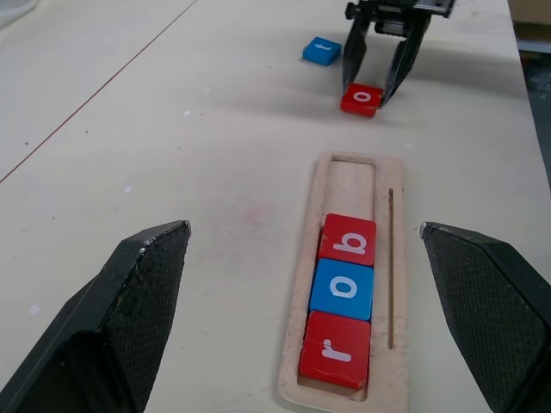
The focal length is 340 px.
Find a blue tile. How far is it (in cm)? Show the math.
Position in the image: (343, 284)
Opposite edges: (314, 283), (372, 294)
Apparent size = √((372 − 314)² + (294 − 283)²) = 59 px
True size ≈ 3.0 cm
Distance = focal length × true size ÷ apparent size = 340 × 3.0 ÷ 59 = 17.3 cm
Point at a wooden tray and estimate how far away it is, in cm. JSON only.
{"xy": [356, 185], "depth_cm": 22.9}
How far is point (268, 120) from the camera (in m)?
0.272
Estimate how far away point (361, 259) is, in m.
0.190
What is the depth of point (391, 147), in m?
0.252
